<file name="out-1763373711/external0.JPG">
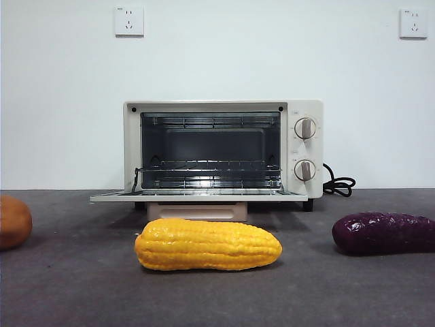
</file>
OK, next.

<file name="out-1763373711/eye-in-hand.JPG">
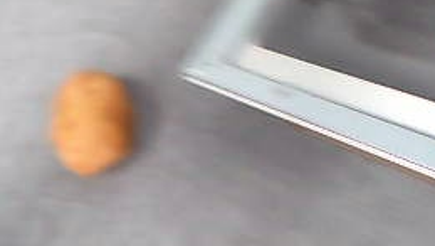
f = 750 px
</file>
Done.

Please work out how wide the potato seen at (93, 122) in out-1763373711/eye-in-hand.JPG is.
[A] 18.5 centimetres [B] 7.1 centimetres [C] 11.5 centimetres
B
